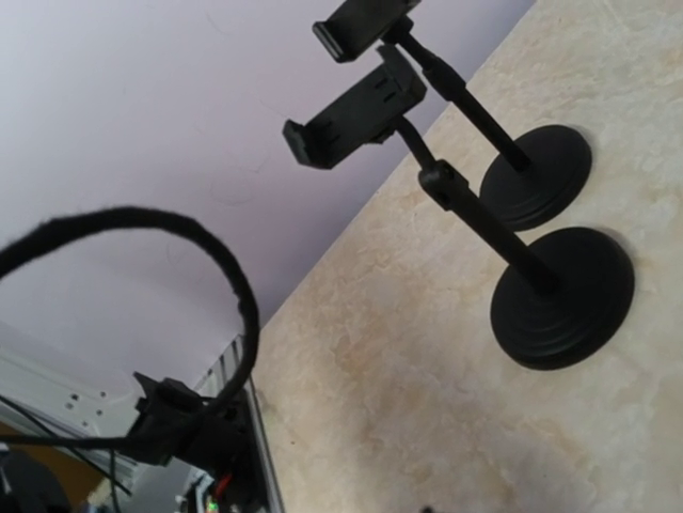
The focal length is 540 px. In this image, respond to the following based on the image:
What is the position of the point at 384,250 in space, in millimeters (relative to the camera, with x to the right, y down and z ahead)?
(55, -7, 613)

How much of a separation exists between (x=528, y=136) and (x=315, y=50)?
313 millimetres

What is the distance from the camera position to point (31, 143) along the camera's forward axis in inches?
24.72

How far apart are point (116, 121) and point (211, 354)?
1.197ft

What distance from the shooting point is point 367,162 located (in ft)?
2.438

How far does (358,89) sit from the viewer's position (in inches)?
10.72

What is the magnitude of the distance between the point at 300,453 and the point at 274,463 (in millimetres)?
42

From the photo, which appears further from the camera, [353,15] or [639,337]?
[353,15]

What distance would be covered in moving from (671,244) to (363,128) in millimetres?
225

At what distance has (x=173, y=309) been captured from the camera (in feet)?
2.492

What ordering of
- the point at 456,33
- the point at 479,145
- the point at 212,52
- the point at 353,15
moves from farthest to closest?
the point at 456,33 → the point at 212,52 → the point at 479,145 → the point at 353,15

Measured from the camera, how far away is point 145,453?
1.690ft

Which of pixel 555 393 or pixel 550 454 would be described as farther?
pixel 555 393

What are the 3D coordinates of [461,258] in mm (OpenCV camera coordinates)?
(116, 1, 498)

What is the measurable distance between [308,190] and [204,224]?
14.9 centimetres

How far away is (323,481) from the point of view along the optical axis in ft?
1.528

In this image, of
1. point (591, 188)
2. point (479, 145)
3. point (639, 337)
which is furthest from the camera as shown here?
point (479, 145)

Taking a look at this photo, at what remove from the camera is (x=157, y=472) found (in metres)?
0.739

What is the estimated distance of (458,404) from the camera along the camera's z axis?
401 mm

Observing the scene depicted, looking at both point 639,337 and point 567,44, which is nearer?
point 639,337

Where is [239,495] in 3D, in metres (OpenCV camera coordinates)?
(-0.101, 0.248, 0.536)

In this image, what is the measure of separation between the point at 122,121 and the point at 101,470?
511 mm

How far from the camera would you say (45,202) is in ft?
2.166
